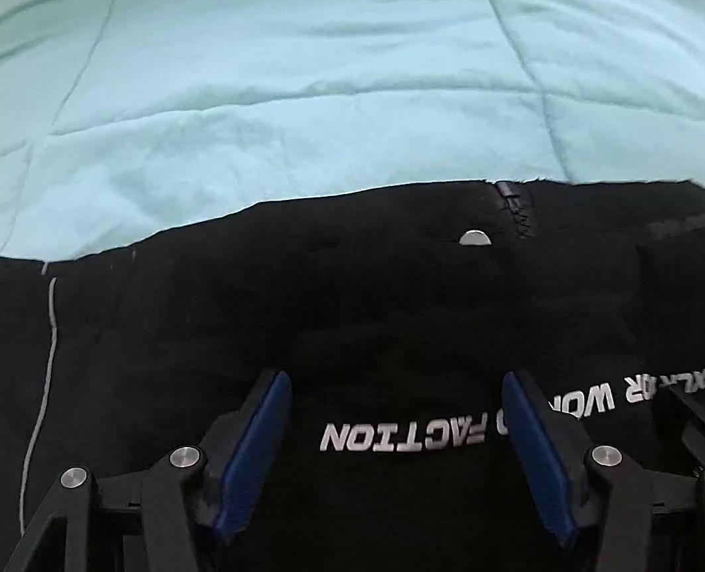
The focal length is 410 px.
> Need depth of the black garment @ (342, 310) from the camera. Roughly is fine. Reply in plain English.
Measured from the camera, the black garment @ (342, 310) is 12cm away.
> Between the spot at pixel (419, 507) and the spot at pixel (612, 51), how much farther out is the latter? Roughly is fine. Reply in plain English.
The offset in depth of the spot at pixel (612, 51) relative to the spot at pixel (419, 507) is 13cm.
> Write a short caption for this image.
A robotic gripper hovers above black fabric spread on a quilt.
> What's the range from the camera to the spot at pixel (122, 117)? Roughly is fine. Reply in plain English.
In this image, the depth of the spot at pixel (122, 117) is roughly 22cm.
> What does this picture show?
Two gripper fingers with blue pads are held over a black piece of fabric with upside-down white lettering, which lies on a pale mint-blue quilt.
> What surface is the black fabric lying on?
It is lying on a pale mint-blue quilt with stitched lines.
